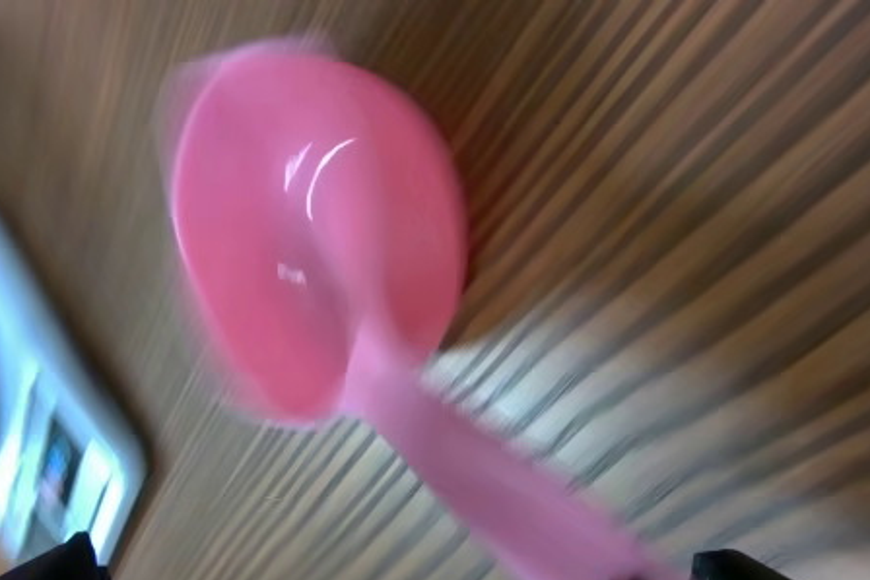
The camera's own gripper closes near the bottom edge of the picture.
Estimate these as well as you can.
Is my end effector aligned on the pink scoop at column 311, row 173 inside 3 centimeters?
no
What's the sideways correction so the jaws line up with the scale at column 43, row 449? In cm, please. No need to be exact.
16 centimeters left
